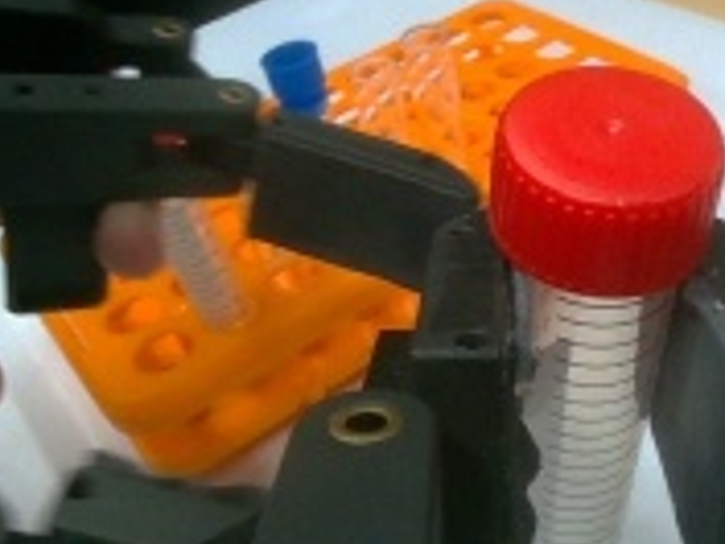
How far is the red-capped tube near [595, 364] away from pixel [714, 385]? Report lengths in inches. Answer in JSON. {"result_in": 0.4}
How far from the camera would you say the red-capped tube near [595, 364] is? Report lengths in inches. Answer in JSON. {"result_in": 3.1}
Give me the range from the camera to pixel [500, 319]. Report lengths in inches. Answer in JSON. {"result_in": 2.8}
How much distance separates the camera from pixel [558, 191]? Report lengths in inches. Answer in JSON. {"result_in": 2.6}
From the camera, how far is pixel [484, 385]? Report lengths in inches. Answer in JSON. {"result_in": 2.7}
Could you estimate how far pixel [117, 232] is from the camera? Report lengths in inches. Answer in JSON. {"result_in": 6.5}
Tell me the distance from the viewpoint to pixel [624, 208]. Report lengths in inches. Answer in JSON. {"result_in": 2.5}
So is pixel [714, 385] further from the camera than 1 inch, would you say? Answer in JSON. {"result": true}
